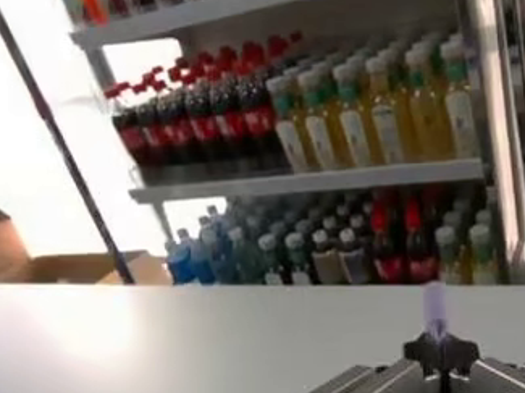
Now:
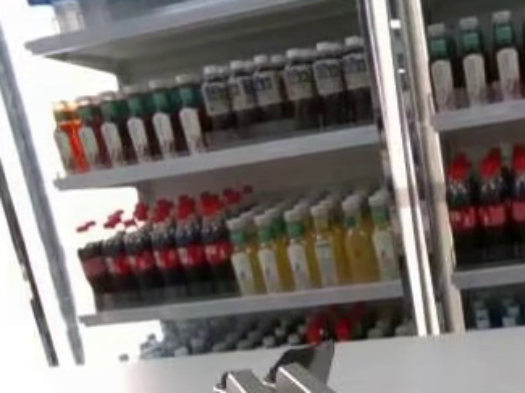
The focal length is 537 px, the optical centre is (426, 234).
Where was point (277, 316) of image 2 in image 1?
[339, 192]
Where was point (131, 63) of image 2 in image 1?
out of view
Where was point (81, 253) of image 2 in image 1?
[116, 121]
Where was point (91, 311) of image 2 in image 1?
[139, 186]
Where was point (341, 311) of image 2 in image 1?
[411, 190]
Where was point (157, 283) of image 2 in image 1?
[200, 157]
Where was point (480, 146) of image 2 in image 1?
out of view
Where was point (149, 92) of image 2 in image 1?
out of view
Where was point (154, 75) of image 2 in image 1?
out of view
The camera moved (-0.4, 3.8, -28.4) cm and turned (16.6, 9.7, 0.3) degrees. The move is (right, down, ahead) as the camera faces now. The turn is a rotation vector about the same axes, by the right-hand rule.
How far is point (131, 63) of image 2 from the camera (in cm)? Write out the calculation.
Match in image 1: out of view, so can't triangulate
Estimated depth ≈ 162.1 cm
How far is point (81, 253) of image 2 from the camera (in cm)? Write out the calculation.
Match in image 1: (116, 121)
Lens distortion: small
With the camera's turn undone = (116, 121) rotated by (-16.6, -9.7, -0.3) degrees = (-12, 277)
Parallax in x = -12 - 81 = -93 px
Pixels from centre = -12 - 426 = -438 px
Depth = (focal length · move right - pixels from centre · move ahead) / parallax = (537 · (-0.4) - (-438) · (-28.4)) / (-93) = (-214.8 - 12439.2) / (-93) = -12654 / (-93) = 136.1 cm
